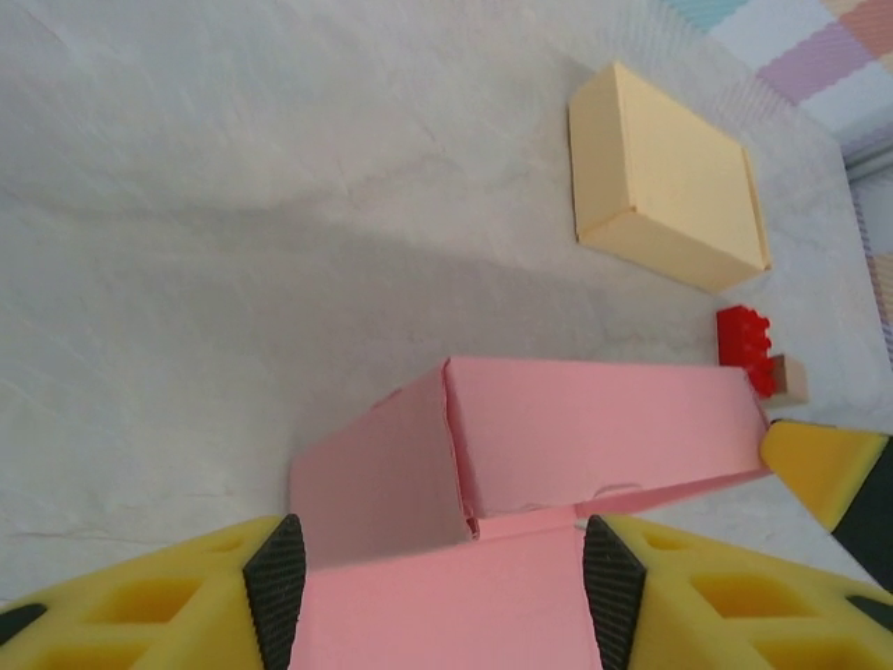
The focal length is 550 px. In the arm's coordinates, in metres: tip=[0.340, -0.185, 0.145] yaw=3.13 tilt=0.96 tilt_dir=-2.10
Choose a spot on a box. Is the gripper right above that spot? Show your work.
Box: at (586, 433)
Spot straight below the gripper: (233, 537)
Error right in the picture ≈ 0.061 m
Error up in the picture ≈ 0.027 m
Picture right, in the arm's axes = (cos(yaw), sin(yaw)) = (cos(3.13), sin(3.13)) = (-1.000, 0.012)
Picture up, in the arm's axes = (-sin(yaw), cos(yaw)) = (-0.012, -1.000)
Move = error right × picture right + error up × picture up = 0.061 × (-1.000, 0.012) + 0.027 × (-0.012, -1.000) = (-0.061, -0.026) m
Goal = tip + move = (0.340, -0.185) + (-0.061, -0.026) = (0.279, -0.211) m
Distance to move = √((-0.061)² + (-0.026)²) = 0.066 m
Lined up (within 0.02 m)? 0.066 ≥ 0.02, so no
